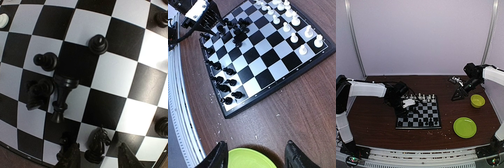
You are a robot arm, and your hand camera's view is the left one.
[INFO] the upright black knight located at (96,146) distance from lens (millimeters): 91
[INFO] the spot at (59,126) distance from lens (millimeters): 102
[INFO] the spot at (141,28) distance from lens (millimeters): 85
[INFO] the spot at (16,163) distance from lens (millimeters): 135
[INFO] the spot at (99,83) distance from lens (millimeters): 94
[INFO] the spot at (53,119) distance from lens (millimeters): 90
